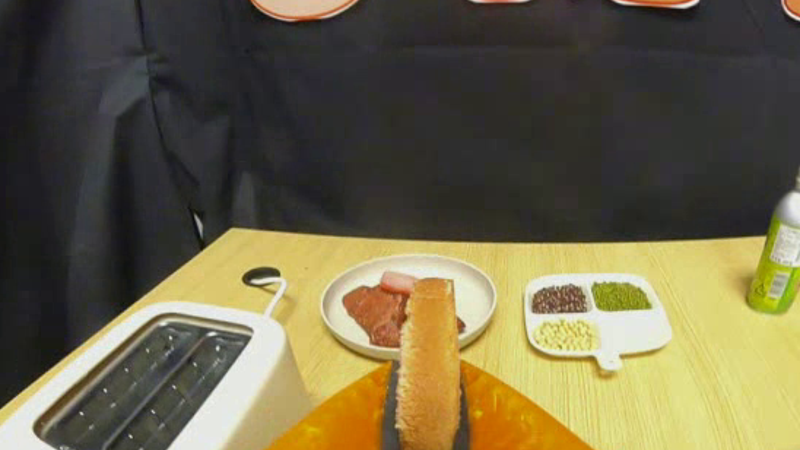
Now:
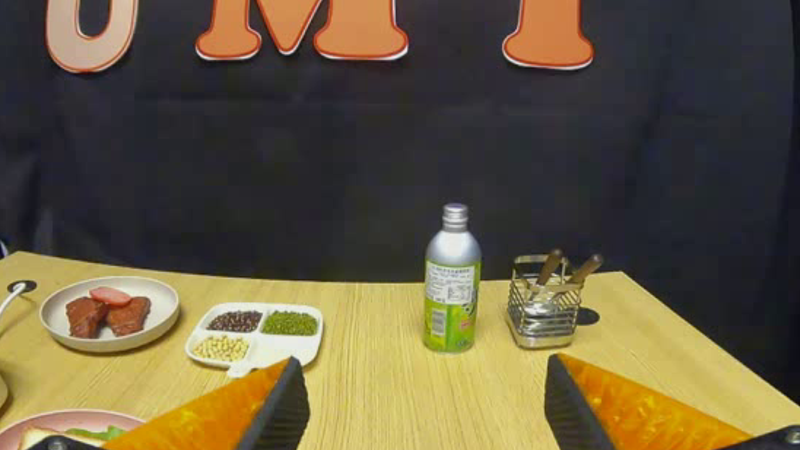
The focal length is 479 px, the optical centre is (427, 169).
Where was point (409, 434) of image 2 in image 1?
[781, 401]
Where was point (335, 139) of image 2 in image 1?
[626, 91]
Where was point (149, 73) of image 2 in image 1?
[396, 19]
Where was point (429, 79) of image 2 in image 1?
[711, 31]
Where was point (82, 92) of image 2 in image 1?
[299, 44]
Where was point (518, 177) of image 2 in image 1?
[794, 134]
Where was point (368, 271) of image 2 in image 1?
[647, 230]
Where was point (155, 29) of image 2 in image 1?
out of view
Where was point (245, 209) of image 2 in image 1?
[522, 167]
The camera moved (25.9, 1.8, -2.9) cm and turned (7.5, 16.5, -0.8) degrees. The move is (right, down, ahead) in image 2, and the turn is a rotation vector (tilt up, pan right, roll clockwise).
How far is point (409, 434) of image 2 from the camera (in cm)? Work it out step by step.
In image 1: (781, 401)
Lens distortion: too large to triangulate
Depth ~ 38.8 cm
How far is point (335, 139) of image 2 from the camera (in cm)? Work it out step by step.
In image 1: (626, 91)
Lens distortion: too large to triangulate
Depth ~ 80.5 cm
